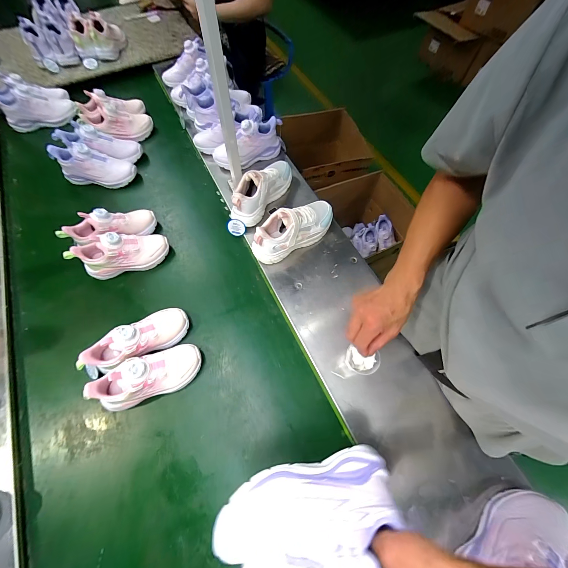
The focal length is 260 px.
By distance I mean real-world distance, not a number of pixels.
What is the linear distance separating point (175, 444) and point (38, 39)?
1.456 metres

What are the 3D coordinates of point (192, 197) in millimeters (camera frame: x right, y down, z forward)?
(-271, -259, 764)

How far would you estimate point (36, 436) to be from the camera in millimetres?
490

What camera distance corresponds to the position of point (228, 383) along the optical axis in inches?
21.38

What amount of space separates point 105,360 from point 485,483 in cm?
74.2

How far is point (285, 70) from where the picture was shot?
1.339m

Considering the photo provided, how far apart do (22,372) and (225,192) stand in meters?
0.620

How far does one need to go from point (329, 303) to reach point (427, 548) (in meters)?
0.403

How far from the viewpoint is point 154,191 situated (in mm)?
767

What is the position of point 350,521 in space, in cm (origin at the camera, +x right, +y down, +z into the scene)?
(7.1, 25.2, 27.6)

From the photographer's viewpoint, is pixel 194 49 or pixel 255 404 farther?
pixel 194 49

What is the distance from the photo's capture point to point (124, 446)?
19.23 inches

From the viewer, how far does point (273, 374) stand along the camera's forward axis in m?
0.556

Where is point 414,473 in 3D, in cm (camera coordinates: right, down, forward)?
(23.7, 34.5, 47.3)

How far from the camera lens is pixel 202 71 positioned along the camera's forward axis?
0.826m

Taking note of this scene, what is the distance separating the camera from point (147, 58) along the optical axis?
1078 millimetres

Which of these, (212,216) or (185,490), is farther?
(212,216)

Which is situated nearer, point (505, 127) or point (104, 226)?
point (505, 127)

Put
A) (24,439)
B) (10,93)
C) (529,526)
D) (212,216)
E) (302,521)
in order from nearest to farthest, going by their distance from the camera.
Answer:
1. (302,521)
2. (529,526)
3. (24,439)
4. (212,216)
5. (10,93)

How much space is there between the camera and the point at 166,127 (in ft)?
2.951

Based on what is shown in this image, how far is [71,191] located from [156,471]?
0.797 meters

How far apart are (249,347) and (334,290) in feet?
0.774

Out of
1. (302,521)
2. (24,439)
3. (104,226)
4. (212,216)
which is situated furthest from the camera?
(212,216)
